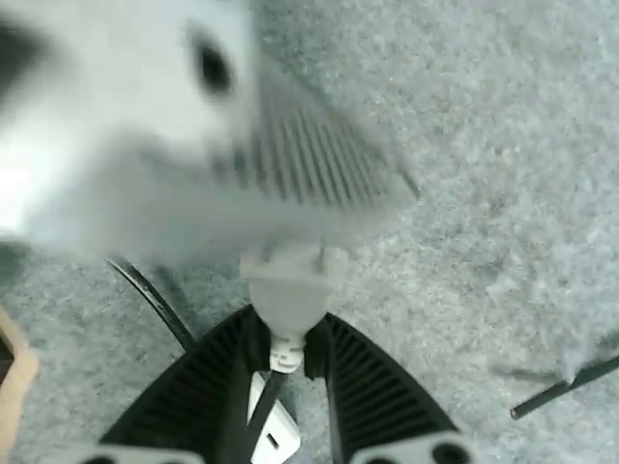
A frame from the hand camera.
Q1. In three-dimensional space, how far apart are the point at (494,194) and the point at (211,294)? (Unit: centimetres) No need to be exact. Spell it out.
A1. fourteen centimetres

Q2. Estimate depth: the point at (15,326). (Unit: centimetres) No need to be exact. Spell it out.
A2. eighteen centimetres

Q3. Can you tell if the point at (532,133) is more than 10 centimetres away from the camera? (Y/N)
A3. Y

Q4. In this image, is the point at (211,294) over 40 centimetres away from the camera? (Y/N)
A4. N

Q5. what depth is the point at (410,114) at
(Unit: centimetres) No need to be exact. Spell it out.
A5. twenty-one centimetres

